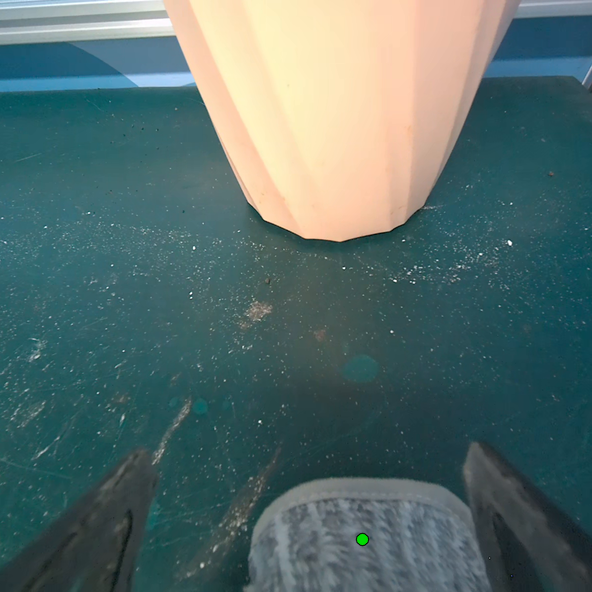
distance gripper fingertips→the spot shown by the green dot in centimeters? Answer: roughly 4.1 cm
